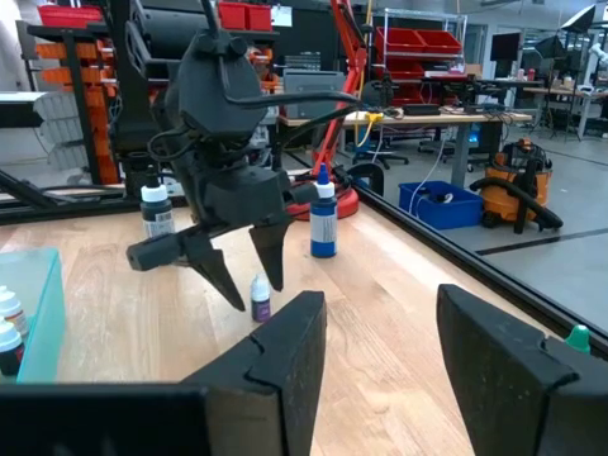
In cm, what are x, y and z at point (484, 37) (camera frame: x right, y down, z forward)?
(205.0, -216.7, 446.6)

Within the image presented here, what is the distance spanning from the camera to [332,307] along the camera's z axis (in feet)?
1.392

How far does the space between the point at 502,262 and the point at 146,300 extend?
7.907ft

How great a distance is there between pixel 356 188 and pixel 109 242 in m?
0.415

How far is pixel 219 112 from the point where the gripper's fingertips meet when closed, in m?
0.228

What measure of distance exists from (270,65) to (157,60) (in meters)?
2.103

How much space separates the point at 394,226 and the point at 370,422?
38.2 centimetres

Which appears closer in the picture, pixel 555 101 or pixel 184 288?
pixel 184 288

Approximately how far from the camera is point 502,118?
2.648m

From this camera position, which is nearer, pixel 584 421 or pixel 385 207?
pixel 584 421

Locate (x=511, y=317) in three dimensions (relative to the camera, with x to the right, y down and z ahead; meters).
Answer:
(0.042, 0.018, 0.079)

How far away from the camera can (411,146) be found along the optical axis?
444.6cm

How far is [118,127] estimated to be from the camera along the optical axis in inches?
24.93

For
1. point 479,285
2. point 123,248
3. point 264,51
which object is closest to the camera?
point 479,285

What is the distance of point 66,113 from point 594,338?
288.8cm

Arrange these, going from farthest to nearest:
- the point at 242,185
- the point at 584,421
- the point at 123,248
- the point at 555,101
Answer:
the point at 555,101 > the point at 123,248 > the point at 242,185 > the point at 584,421

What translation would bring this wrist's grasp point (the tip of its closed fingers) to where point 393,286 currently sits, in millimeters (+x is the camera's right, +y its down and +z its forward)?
(81, 48, 351)

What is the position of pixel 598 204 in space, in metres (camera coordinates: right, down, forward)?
(2.560, -0.205, 3.319)

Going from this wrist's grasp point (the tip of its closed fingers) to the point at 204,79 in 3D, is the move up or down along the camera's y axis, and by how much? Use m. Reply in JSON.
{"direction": "up", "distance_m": 0.123}

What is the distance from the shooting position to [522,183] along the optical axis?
2.737m

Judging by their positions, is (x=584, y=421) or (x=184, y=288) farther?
(x=184, y=288)

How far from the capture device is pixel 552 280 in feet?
7.184

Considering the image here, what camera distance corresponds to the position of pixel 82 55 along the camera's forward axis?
2345 millimetres

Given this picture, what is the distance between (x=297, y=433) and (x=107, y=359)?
34.3 cm

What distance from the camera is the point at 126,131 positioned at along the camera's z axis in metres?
0.640

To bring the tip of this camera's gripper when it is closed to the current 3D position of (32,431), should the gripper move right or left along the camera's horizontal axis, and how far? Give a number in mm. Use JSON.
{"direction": "left", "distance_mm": 44}

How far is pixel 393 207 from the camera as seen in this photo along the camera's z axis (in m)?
0.671
